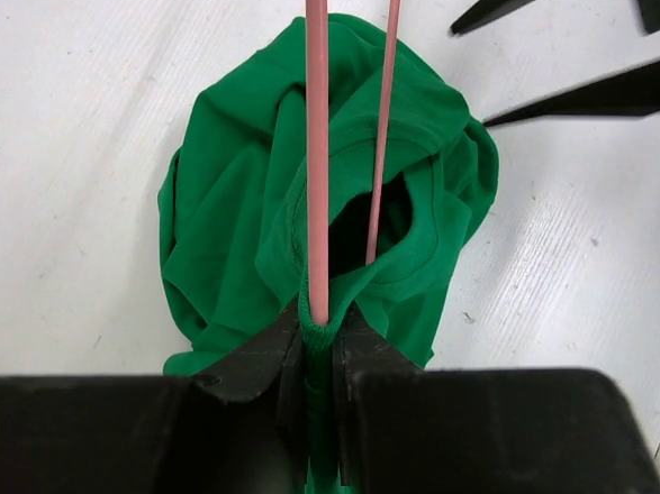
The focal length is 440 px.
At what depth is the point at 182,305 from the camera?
0.289 m

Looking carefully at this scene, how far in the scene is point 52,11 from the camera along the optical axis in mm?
347

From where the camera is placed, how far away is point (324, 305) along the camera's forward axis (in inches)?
4.29

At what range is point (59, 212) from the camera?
337 millimetres

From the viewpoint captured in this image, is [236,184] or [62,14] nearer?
[236,184]

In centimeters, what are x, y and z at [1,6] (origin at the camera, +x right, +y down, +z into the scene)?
(-25.5, -18.7, 34.6)

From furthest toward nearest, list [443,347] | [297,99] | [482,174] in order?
1. [443,347]
2. [482,174]
3. [297,99]

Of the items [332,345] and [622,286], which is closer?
[332,345]

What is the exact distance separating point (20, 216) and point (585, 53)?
1.539ft

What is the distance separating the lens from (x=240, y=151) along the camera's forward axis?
0.899 ft

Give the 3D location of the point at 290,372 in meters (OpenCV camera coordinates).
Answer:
(-0.007, 0.023, 0.079)

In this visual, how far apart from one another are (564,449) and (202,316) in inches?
10.36

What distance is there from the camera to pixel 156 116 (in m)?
0.344

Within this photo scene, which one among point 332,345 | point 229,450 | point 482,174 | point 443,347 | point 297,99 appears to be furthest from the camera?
point 443,347

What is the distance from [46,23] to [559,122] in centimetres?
41.6

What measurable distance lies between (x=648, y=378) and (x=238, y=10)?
442 mm

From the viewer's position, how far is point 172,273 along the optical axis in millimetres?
270

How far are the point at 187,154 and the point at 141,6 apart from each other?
0.533 feet

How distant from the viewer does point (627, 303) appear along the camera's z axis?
34.6 centimetres

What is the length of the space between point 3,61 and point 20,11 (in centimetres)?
4.1

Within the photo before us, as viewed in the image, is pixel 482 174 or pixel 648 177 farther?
pixel 648 177

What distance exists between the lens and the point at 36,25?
1.136 feet

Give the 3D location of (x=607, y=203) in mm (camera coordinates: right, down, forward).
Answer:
(226, -35, 351)
